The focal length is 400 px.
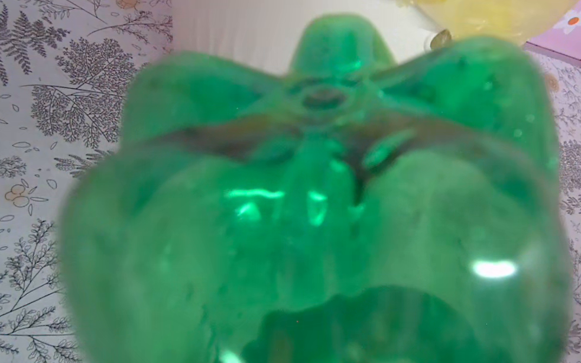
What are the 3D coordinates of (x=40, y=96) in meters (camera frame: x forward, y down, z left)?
(0.389, -0.072, 0.211)

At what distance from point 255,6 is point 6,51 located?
29.1 cm

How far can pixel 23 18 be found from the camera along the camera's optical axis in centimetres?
40.6

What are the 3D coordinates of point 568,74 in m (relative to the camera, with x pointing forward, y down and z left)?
(0.646, -0.184, -0.515)

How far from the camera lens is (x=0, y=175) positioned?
0.362m

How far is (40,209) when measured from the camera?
362 mm

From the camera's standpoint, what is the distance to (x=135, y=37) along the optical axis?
1.412 ft

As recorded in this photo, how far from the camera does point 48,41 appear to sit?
15.98 inches

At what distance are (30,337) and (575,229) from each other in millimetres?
632

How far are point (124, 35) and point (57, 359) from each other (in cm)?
27.4

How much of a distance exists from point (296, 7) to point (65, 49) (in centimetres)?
30.1

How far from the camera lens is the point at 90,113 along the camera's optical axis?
0.395 metres

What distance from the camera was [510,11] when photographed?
6.02 inches

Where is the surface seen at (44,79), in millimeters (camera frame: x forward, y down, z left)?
(394, -87, 211)

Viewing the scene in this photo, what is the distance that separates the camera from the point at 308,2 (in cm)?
18.6

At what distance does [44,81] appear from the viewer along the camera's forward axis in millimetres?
394
